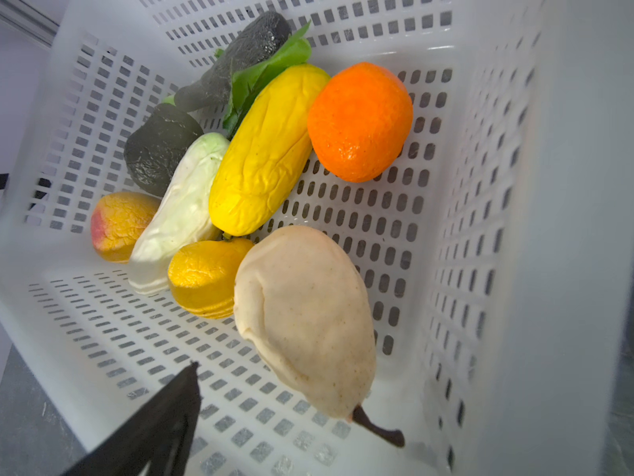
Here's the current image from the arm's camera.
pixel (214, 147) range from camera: 19.7 cm
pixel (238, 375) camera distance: 14.5 cm
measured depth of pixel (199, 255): 17.5 cm
